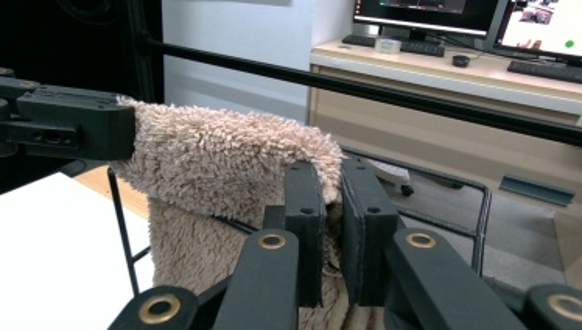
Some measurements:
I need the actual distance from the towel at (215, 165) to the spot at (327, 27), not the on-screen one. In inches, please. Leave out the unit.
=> 57.1
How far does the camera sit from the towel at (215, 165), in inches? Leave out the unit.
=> 5.1
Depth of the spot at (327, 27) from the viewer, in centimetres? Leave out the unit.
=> 144.1
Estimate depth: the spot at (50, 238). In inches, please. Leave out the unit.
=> 20.0
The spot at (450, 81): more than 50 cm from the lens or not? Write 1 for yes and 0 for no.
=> 1
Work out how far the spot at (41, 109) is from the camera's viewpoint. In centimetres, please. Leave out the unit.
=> 13.0
